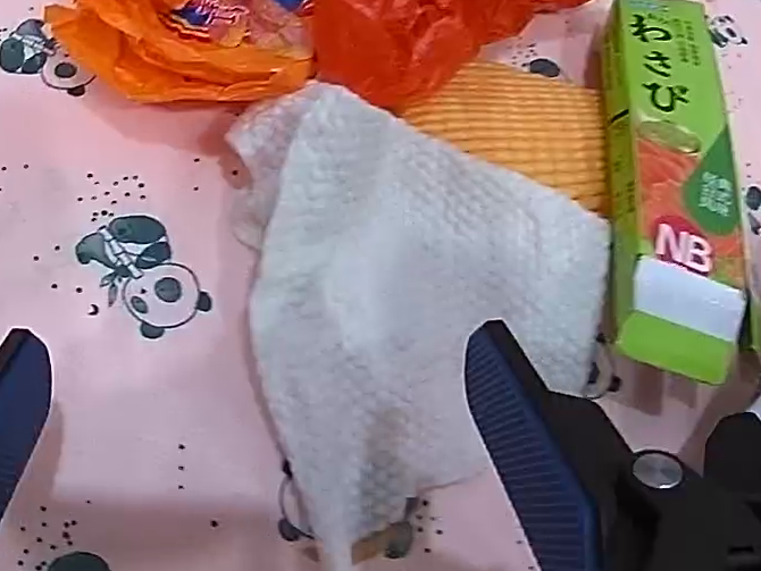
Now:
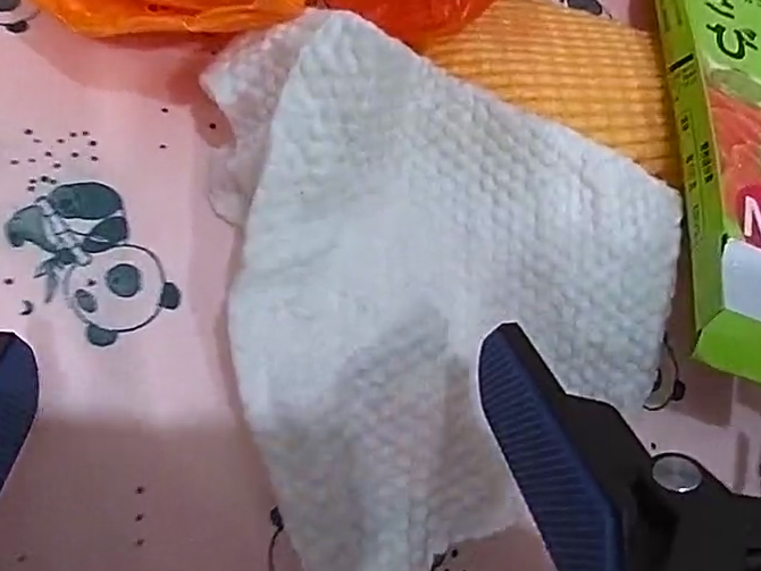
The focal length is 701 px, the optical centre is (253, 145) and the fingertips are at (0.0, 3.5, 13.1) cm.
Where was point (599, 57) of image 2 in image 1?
[548, 113]
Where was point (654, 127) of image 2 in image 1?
[594, 170]
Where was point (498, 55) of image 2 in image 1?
[462, 114]
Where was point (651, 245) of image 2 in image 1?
[582, 264]
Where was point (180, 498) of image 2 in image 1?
[212, 453]
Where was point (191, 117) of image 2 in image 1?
[218, 166]
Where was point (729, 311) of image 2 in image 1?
[640, 313]
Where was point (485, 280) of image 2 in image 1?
[448, 291]
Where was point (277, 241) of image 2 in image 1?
[286, 258]
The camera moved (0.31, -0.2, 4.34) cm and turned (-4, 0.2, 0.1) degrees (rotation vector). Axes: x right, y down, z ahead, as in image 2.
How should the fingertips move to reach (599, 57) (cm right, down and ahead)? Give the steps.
Match in image 1: (548, 113)
Lens distortion: too large to triangulate
Depth ≈ 17.3 cm
Right of the camera ≈ 9.4 cm
Down from the camera ≈ -2.4 cm
Offset = (right, down, depth) - fingertips = (9.4, -2.4, 17.3) - (0.0, 3.5, 13.1) = (9.4, -5.9, 4.2) cm
Between the fingers? no
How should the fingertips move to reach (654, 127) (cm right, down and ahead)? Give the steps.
Match in image 1: (594, 170)
Lens distortion: too large to triangulate
Depth ≈ 16.1 cm
Right of the camera ≈ 10.5 cm
Down from the camera ≈ -0.5 cm
Offset = (right, down, depth) - fingertips = (10.5, -0.5, 16.1) - (0.0, 3.5, 13.1) = (10.5, -4.0, 3.0) cm
Between the fingers? no
